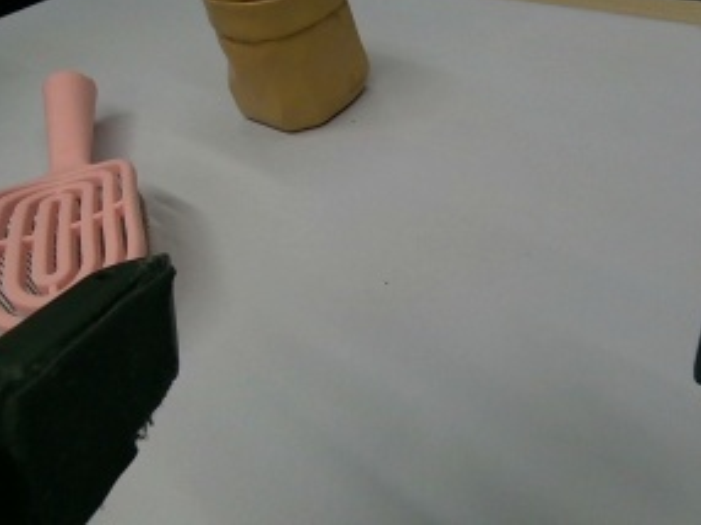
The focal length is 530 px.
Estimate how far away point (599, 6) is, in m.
0.39
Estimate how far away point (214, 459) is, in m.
0.18
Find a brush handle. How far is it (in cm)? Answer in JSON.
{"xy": [69, 89], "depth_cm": 31.5}
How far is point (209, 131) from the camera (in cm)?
32.4
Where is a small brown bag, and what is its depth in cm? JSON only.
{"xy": [285, 30], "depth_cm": 26.9}
